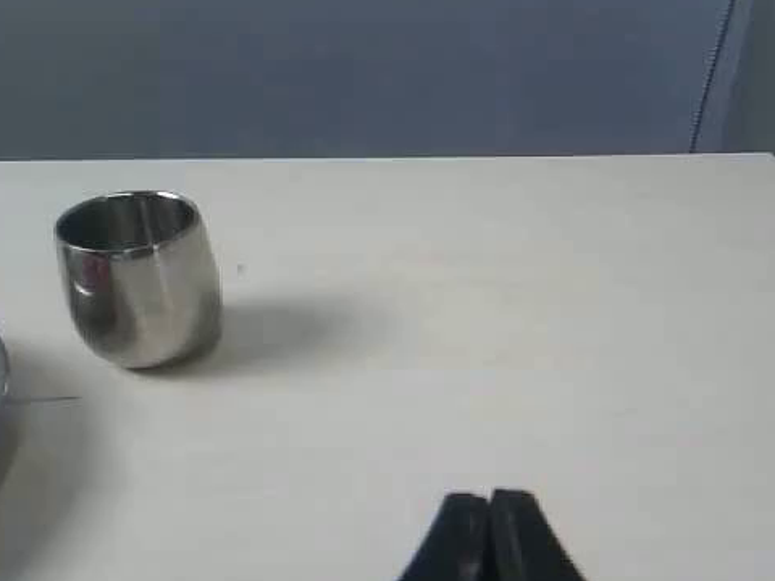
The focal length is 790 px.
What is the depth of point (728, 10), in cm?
93.1
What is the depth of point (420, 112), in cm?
91.3
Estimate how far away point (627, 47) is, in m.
0.93
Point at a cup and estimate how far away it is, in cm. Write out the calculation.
Position in the image: (138, 281)
Edges: (125, 193), (157, 369)
Size in pixels = √((157 − 125)² + (369 − 193)²) = 179 px
True size ≈ 9.5 cm
Distance from the camera = focal length × true size / size in pixels = 790 × 9.5 / 179 = 41.9 cm
